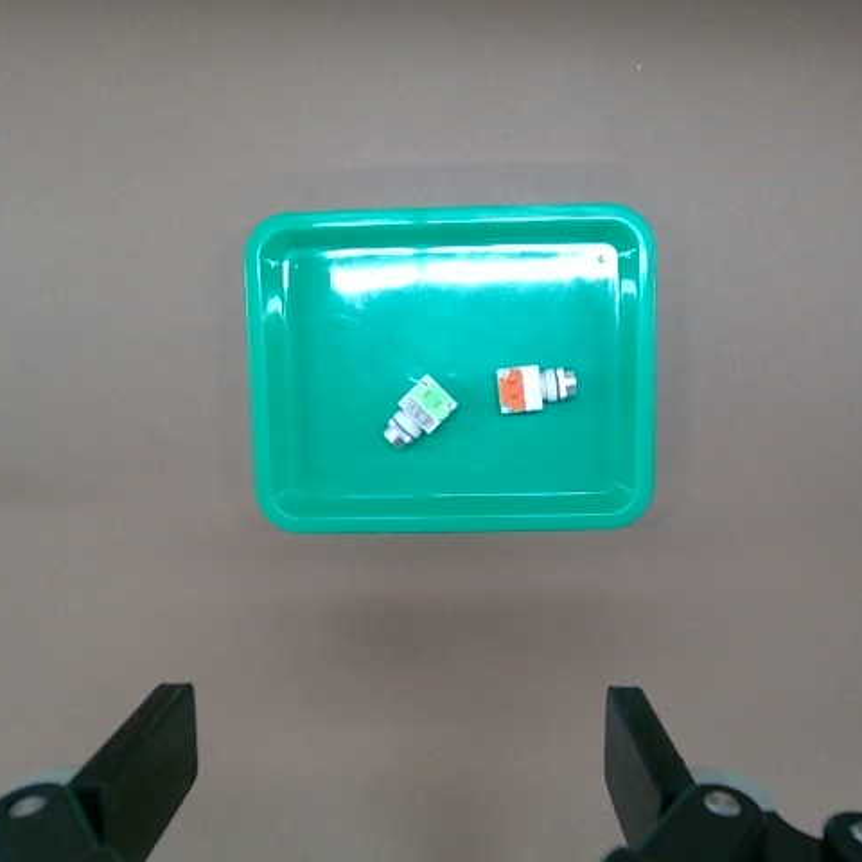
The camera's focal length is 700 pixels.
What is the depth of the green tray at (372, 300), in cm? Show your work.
Real span: about 32.9 cm
Edges: (251, 373), (654, 365)
Apparent span = sqrt((654 - 251)^2 + (373 - 365)^2) = 403 px
Distance = focal length * real span / apparent span = 700 * 32.9 / 403 = 57.1 cm
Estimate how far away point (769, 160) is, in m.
0.568
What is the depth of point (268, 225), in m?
0.564
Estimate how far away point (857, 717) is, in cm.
61.5
